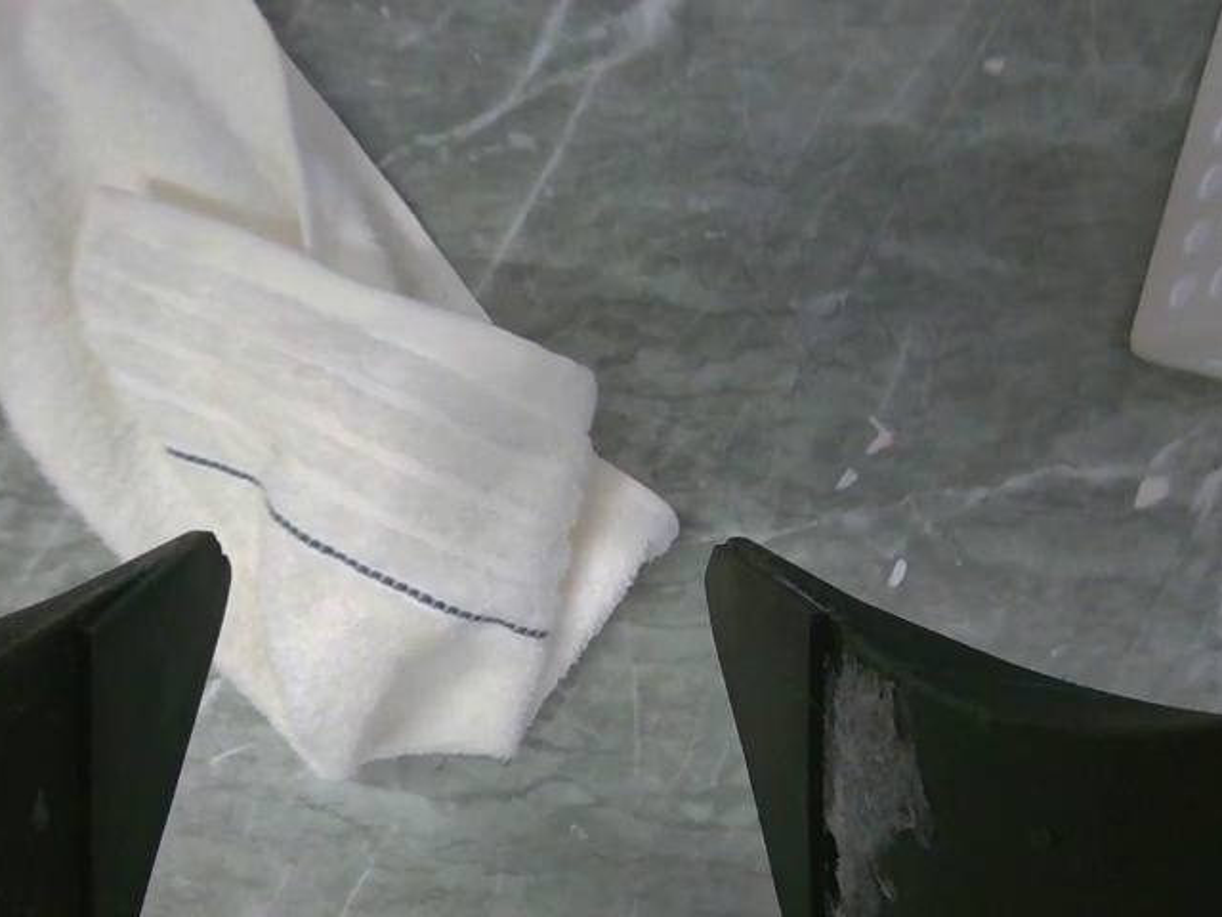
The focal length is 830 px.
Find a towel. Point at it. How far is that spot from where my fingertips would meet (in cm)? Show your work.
Where the fingertips would meet: at (464, 559), depth ≈ 14.9 cm
Towel: at (321, 449), depth ≈ 22.0 cm
Ahead = object depth - fingertip depth = 22.0 - 14.9 = 7.1 cm
Right of the fingertips ≈ -4.1 cm
Down from the fingertips ≈ -2.0 cm
Straight-line distance = √(ahead² + right² + down²) = √(7.1² + (-4.1)² + (-2.0)²) = 8.4 cm
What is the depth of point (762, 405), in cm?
25.2
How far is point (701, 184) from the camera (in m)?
0.253
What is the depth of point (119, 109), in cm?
27.3
